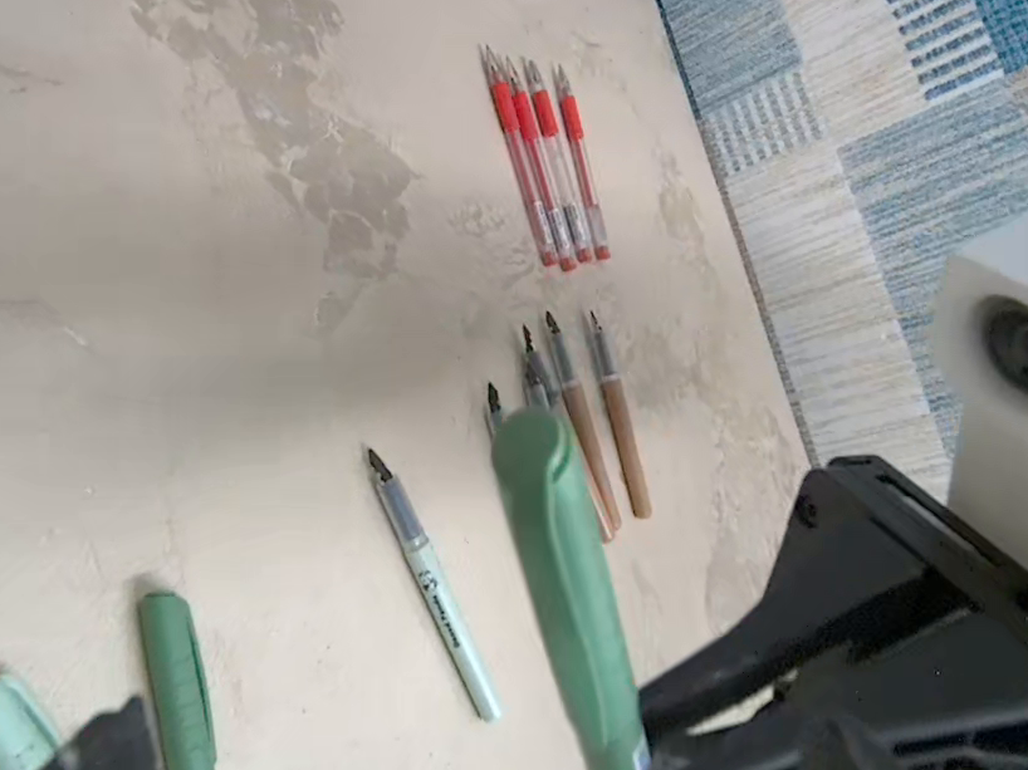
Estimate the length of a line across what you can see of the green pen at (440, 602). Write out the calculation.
Physical size ≈ 12.3 cm
Edge pixels: (375, 451), (492, 721)
Size in the image = √((492 - 375)² + (721 - 451)²) = 294 px
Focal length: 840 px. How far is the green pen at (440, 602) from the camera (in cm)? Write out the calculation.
Depth = focal length · physical size / size in the image = 840 · 12.3 / 294 = 35.1 cm
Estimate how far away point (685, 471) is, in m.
0.59
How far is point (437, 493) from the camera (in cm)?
39.3
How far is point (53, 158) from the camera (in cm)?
29.8
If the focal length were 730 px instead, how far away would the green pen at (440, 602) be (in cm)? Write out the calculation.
Depth = focal length · physical size / size in the image = 730 · 12.3 / 294 = 30.5 cm
